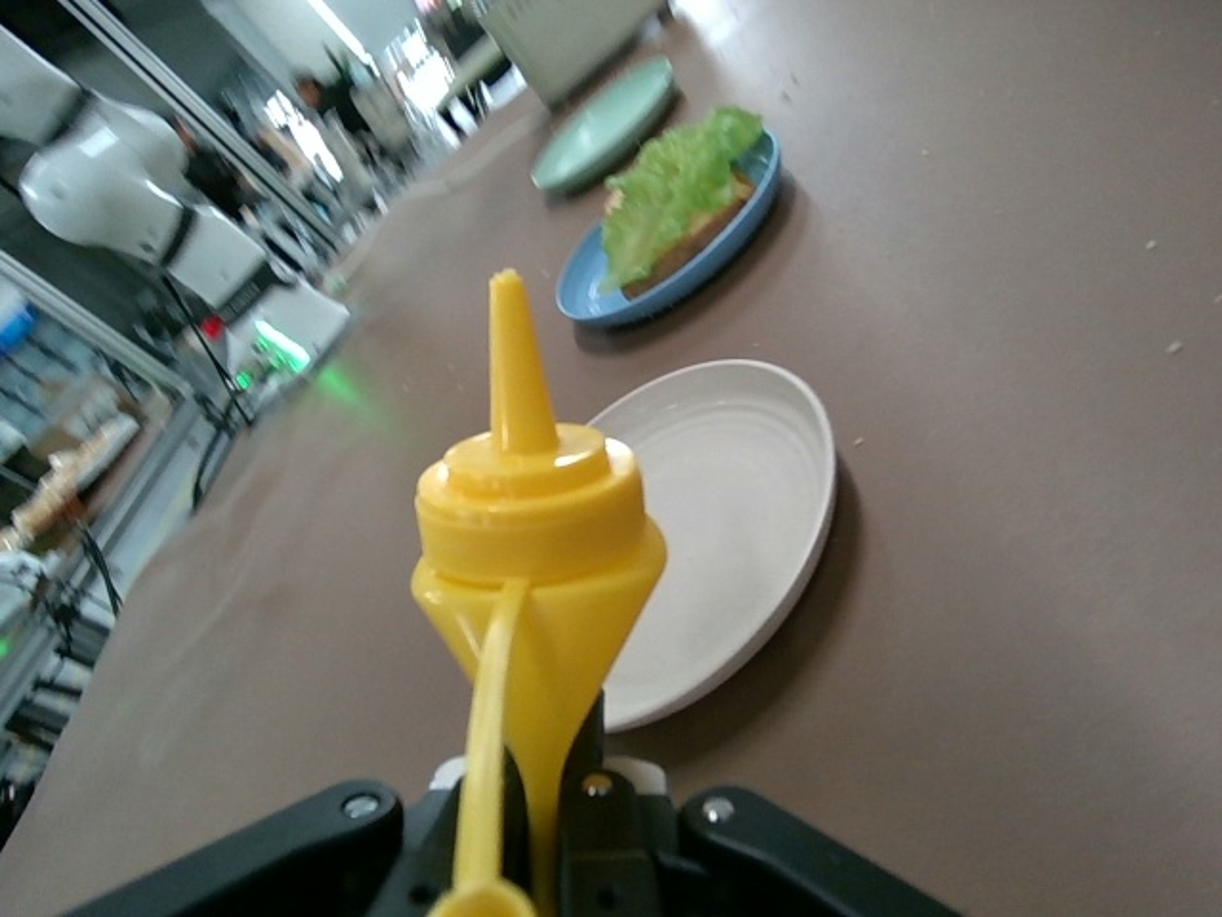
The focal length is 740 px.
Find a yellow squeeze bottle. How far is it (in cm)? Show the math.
Position in the image: (541, 564)
Opposite edges: (412, 591), (643, 601)
Size in the image = √((643 − 412)² + (601 − 591)²) = 231 px
Actual size ≈ 3.9 cm
Distance = focal length × actual size / size in the image = 740 × 3.9 / 231 = 12.5 cm
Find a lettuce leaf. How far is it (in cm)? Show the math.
Position in the image: (680, 180)
Opposite edges: (604, 246), (753, 115)
Size in the image = √((753 − 604)² + (246 − 115)²) = 198 px
Actual size ≈ 14.1 cm
Distance = focal length × actual size / size in the image = 740 × 14.1 / 198 = 52.7 cm
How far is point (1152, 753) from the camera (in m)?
0.19
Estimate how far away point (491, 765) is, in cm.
9.7
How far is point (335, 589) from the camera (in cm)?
56.3
